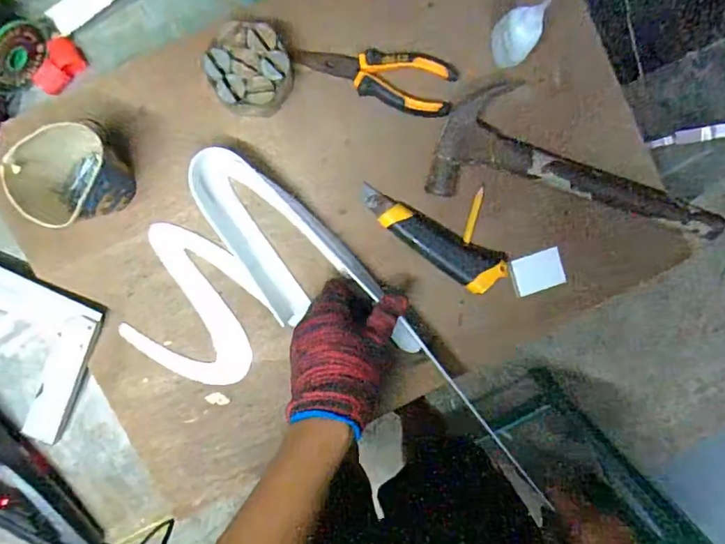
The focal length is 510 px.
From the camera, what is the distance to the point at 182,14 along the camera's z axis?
0.50 m

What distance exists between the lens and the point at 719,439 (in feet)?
4.54

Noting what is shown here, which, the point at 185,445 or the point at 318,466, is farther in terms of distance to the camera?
the point at 185,445

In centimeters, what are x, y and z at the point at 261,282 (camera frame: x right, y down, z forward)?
(-9.9, 1.0, 50.3)

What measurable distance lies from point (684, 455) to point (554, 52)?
1424 mm

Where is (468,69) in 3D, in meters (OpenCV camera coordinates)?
(0.103, -0.197, 0.495)

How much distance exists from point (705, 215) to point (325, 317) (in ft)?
1.26

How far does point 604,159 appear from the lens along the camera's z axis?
20.29 inches

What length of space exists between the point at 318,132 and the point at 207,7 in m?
0.17

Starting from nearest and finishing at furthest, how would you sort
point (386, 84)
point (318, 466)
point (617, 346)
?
point (318, 466)
point (386, 84)
point (617, 346)

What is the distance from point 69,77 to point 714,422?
5.330ft

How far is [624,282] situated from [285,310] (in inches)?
13.56

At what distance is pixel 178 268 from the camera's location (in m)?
0.50

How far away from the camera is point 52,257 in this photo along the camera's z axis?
0.49 m

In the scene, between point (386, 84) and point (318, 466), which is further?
point (386, 84)

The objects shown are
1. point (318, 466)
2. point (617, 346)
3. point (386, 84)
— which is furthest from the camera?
point (617, 346)

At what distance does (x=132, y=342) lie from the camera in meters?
0.50

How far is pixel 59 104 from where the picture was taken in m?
0.47

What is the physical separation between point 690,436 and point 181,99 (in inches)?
61.71

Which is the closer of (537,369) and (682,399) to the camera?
(537,369)

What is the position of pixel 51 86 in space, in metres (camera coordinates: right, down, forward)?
(-0.294, -0.175, 0.482)

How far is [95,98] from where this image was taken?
0.48 meters

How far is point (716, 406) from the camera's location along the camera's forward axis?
1.36 m
